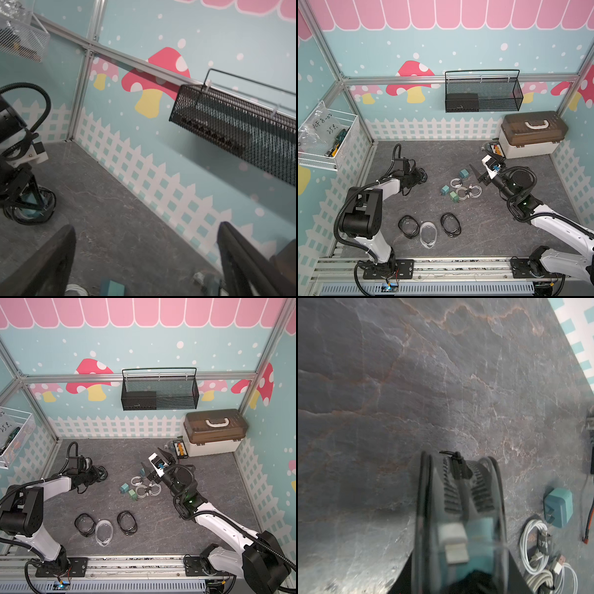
| the teal charger seen at (480,543) left/right from fingers | Right by 7mm |
